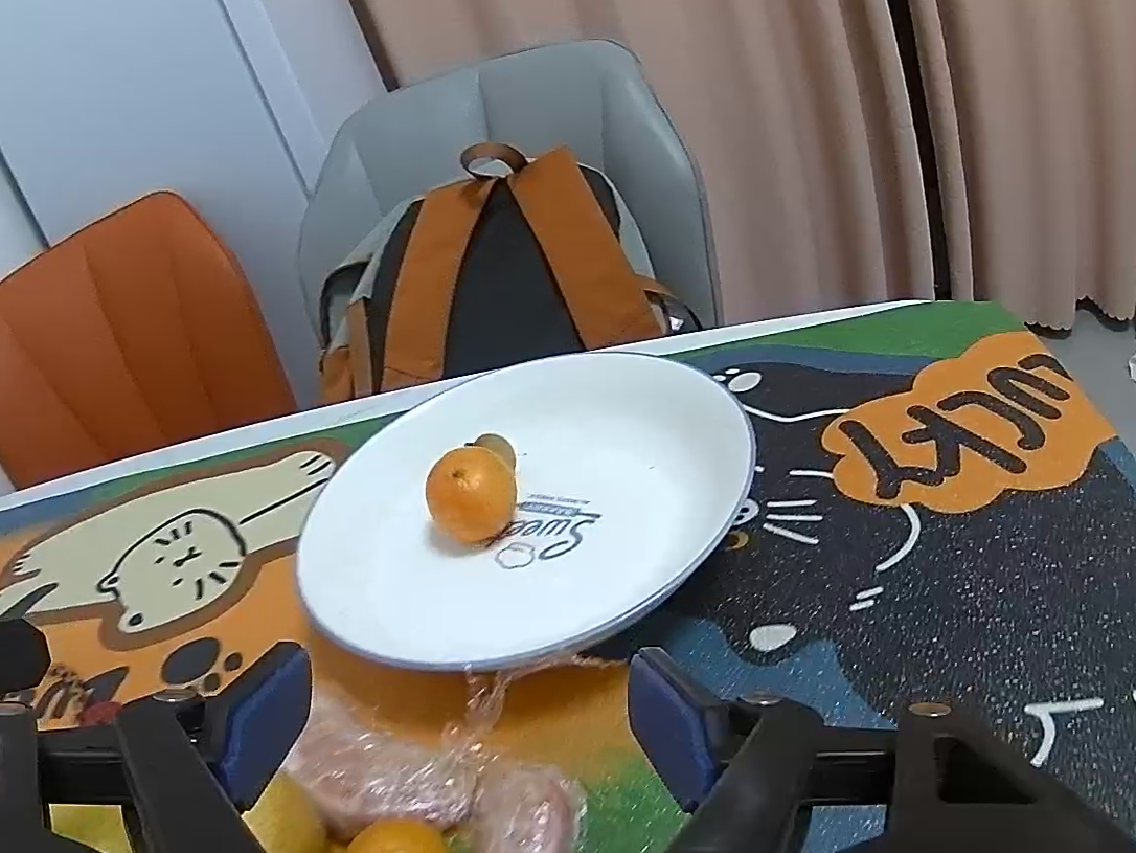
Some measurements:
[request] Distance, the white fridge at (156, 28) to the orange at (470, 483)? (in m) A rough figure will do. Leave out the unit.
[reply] 0.98
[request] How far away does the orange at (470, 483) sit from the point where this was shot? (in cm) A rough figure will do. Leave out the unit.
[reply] 35
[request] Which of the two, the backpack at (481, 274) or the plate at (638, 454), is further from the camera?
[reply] backpack
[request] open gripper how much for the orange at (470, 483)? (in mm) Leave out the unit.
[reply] 41
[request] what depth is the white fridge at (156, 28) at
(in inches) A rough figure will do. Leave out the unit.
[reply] 37
